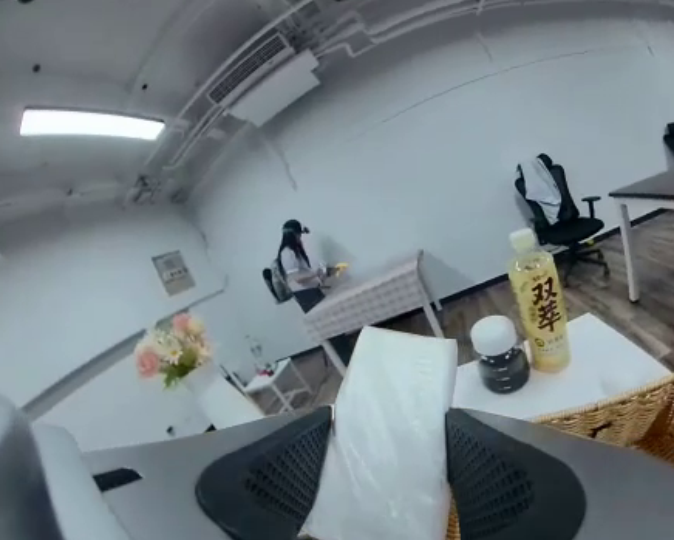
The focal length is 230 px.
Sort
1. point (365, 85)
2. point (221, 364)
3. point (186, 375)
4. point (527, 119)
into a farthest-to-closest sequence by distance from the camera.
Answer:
point (221, 364)
point (365, 85)
point (527, 119)
point (186, 375)

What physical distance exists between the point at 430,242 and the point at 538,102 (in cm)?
192.4

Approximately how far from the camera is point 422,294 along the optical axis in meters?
1.482

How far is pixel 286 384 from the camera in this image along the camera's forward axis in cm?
251.1

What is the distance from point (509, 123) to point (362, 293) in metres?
2.252

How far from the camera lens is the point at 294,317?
3.117m

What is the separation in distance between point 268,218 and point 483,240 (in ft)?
8.272

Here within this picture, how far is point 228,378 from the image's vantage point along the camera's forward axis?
9.291 ft

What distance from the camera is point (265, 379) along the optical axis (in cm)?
190.6

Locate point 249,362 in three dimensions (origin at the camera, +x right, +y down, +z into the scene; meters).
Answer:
(-1.300, 1.301, 3.211)

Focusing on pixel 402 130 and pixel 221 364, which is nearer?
pixel 402 130

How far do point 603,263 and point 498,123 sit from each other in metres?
1.681

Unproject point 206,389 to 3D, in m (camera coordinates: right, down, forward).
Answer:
(-0.259, 0.217, 0.399)

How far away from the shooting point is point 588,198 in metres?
1.246

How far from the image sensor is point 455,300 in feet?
7.644

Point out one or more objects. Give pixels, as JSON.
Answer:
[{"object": "basket", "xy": [665, 438]}]

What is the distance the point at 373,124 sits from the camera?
227.5 centimetres

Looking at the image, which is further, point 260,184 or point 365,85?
point 260,184
